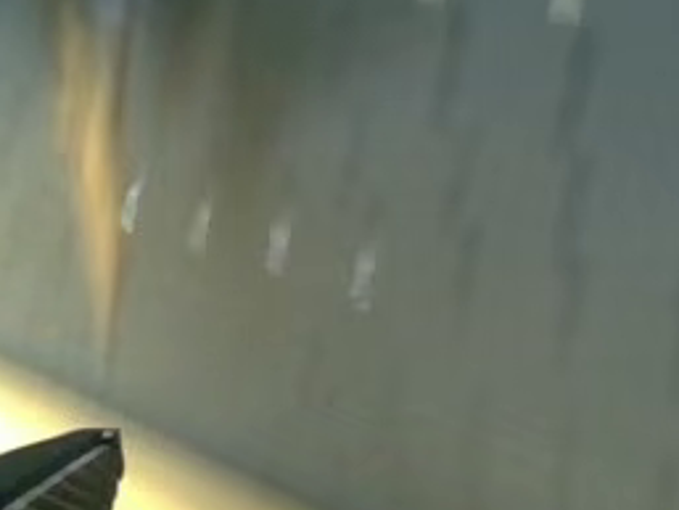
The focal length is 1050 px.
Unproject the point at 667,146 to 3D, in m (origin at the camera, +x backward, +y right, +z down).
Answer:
(-0.180, 0.056, -0.018)

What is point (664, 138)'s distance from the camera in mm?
180

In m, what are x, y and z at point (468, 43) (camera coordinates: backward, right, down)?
(-0.193, 0.024, -0.038)

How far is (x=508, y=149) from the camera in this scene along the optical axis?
20.2 cm

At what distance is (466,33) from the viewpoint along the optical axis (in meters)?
0.192

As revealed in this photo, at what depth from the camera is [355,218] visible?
0.239m

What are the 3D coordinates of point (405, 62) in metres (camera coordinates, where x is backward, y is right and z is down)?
(-0.204, 0.013, -0.037)

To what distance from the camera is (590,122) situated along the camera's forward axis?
18.7 centimetres

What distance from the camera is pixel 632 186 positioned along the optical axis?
190 mm

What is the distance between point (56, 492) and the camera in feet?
0.279

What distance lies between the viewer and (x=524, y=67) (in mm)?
189

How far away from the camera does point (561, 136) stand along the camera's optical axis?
0.633 ft
